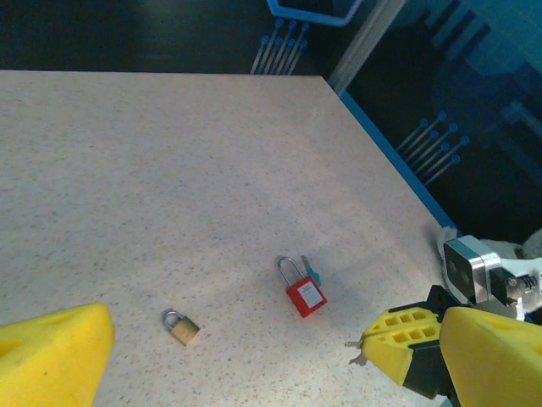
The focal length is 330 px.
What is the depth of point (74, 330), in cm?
7.8
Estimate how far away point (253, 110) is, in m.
0.677
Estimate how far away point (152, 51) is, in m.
0.586
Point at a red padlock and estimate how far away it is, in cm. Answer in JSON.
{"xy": [303, 292], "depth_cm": 45.2}
